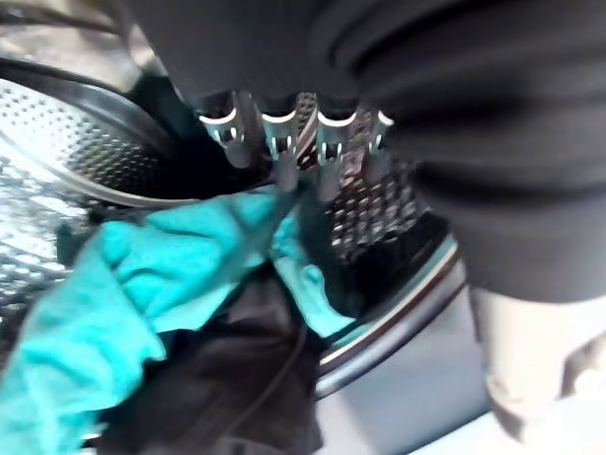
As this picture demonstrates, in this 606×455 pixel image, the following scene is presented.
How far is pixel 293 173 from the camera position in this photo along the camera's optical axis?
15.1cm

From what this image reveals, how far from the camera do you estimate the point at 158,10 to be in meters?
0.064

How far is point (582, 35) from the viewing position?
40 mm

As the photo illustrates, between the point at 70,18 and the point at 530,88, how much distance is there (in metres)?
0.231

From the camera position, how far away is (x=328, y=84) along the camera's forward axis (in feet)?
0.238

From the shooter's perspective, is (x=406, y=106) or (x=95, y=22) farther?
(x=95, y=22)

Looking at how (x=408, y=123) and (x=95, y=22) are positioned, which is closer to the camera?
(x=408, y=123)

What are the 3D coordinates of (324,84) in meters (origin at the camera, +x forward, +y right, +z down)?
(0.073, 0.005, -0.033)

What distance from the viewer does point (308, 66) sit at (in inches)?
2.70

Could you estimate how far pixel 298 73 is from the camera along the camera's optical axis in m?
0.072

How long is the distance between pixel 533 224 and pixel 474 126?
0.023 metres

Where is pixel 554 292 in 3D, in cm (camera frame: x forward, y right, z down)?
(7.1, 5.9, 1.5)

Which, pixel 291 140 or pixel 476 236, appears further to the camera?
pixel 291 140

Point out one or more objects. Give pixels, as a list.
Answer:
- dark garment (214, 382)
- teal laundry (137, 284)

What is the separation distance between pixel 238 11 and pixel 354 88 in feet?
0.088

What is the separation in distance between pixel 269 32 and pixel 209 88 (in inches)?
1.15

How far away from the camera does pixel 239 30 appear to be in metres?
0.063

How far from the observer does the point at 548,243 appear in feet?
0.205
